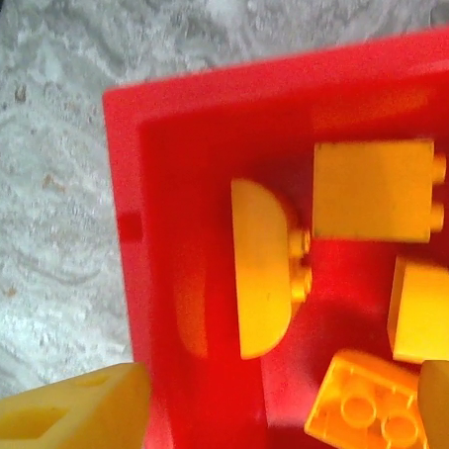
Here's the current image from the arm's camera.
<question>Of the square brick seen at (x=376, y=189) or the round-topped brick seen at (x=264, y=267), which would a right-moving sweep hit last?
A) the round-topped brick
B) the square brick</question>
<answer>B</answer>
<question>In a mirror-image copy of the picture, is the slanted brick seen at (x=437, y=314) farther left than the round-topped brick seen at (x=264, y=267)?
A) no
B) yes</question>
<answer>B</answer>
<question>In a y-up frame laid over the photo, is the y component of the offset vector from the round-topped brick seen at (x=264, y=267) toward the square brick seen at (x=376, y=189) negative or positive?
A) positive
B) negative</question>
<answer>A</answer>
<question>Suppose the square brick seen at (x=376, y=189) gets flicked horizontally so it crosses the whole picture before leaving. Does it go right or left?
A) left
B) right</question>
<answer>A</answer>
